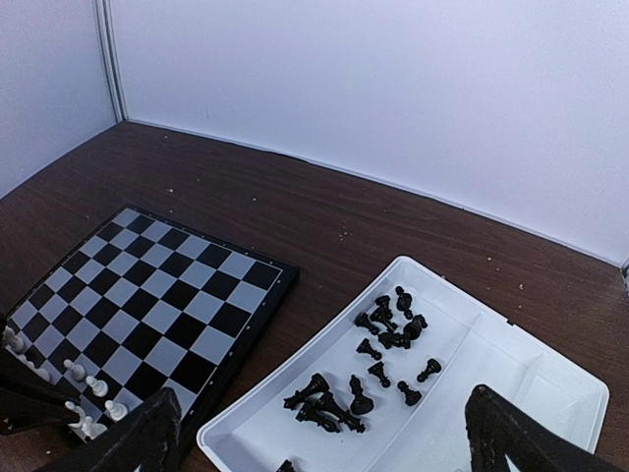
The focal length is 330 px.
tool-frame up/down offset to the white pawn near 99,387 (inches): 5.0 down
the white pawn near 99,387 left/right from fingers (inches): 7.6 to the left
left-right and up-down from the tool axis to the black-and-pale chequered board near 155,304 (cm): 16.9 to the left / 10.3 down
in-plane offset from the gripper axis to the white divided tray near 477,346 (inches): 6.3 to the right / 5.6 down
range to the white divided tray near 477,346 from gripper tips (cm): 27.4
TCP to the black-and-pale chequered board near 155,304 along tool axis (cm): 19.0
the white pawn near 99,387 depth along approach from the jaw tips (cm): 9.0
